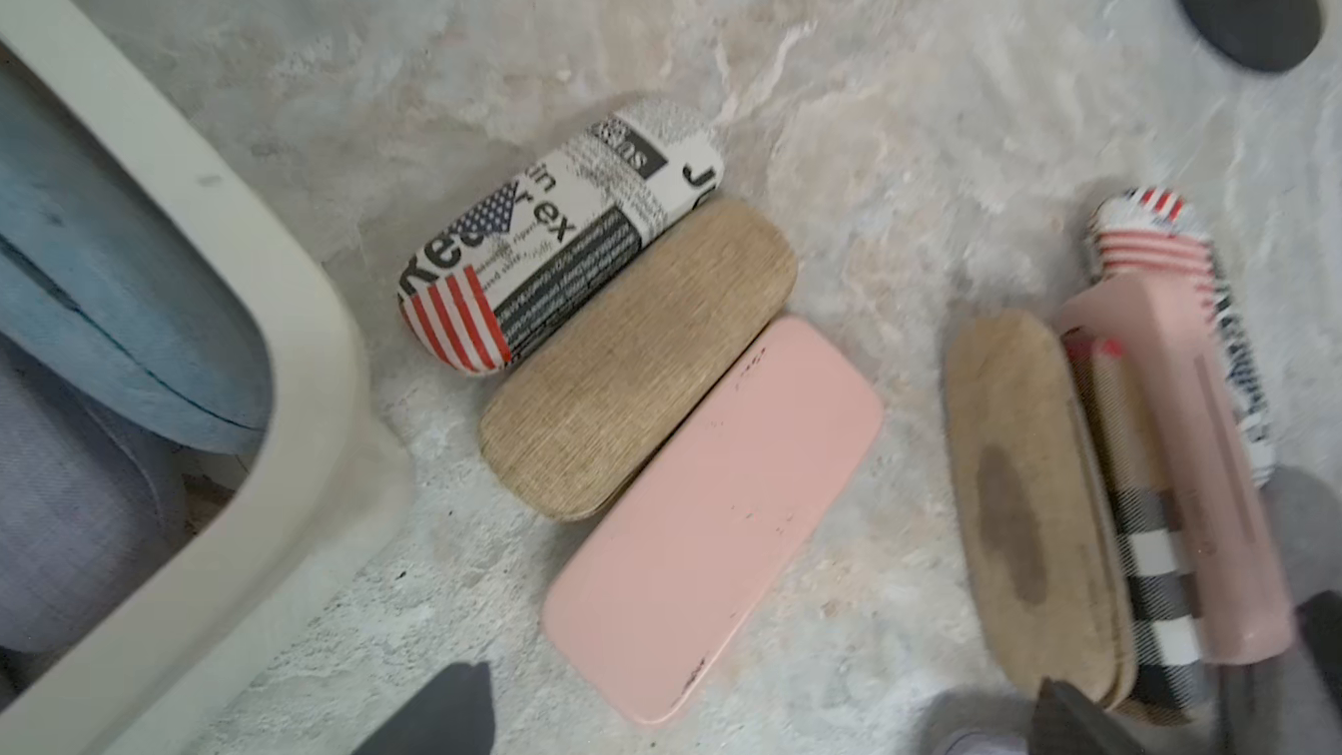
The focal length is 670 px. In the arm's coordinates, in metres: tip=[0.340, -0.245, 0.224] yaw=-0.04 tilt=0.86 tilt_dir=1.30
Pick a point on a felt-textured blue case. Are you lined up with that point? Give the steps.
Felt-textured blue case: at (42, 256)
Spot straight below the gripper: (652, 613)
Error right in the picture ≈ -0.155 m
Error up in the picture ≈ 0.080 m
Picture right, in the arm's axes = (cos(yaw), sin(yaw)) = (cos(-0.04), sin(-0.04)) = (0.999, -0.040)
Picture up, in the arm's axes = (-sin(yaw), cos(yaw)) = (0.040, 0.999)
Move = error right * picture right + error up * picture up = -0.155 * (0.999, -0.040) + 0.080 * (0.040, 0.999) = (-0.152, 0.086) m
New position = tip + move = (0.340, -0.245) + (-0.152, 0.086) = (0.188, -0.159) m
Distance to move = sqrt((-0.152)^2 + 0.086^2) = 0.175 m
Lined up (within 0.02 m)? 0.175 >= 0.02, so no
